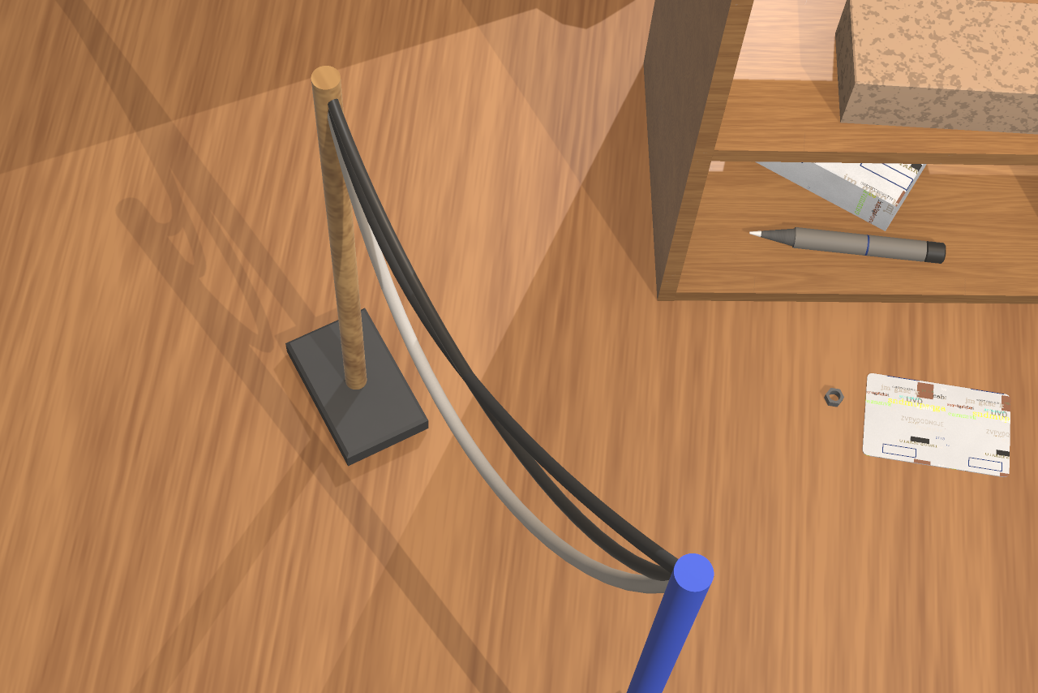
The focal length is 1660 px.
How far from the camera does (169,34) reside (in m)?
1.082

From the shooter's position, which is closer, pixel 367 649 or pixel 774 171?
pixel 367 649

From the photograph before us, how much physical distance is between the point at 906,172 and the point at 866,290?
7.6 cm

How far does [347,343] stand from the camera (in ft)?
2.966

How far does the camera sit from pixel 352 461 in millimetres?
944

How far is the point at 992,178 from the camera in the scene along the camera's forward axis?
1.047 metres

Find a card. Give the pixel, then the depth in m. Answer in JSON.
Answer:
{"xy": [937, 425], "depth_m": 0.977}

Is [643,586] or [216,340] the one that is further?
[216,340]

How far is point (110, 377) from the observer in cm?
96.8

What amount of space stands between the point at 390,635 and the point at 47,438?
23.0 centimetres

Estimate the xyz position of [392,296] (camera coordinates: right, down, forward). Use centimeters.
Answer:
(-5.8, -2.3, 76.2)

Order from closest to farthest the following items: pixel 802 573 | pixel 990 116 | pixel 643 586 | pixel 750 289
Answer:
pixel 643 586
pixel 990 116
pixel 802 573
pixel 750 289

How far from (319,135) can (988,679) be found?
1.566ft

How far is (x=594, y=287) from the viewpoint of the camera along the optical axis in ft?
3.313

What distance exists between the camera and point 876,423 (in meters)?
0.976

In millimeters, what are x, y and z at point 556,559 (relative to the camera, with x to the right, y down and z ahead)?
(21, 120, 929)

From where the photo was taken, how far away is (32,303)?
0.988 metres

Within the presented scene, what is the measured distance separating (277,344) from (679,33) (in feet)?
0.973
